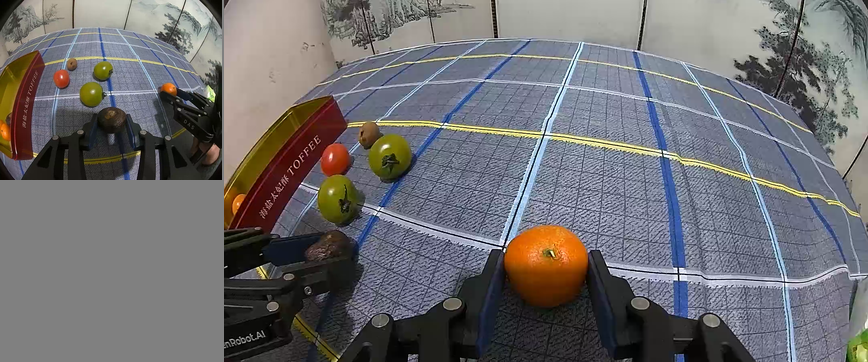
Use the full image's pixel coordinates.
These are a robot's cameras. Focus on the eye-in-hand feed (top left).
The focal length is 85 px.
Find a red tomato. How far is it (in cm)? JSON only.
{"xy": [61, 78], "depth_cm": 12.8}
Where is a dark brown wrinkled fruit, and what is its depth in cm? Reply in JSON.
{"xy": [112, 119], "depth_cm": 10.4}
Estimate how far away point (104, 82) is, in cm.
16.6
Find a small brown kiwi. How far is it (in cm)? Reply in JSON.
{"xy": [71, 63], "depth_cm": 15.8}
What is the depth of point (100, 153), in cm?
9.8
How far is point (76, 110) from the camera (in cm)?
12.8
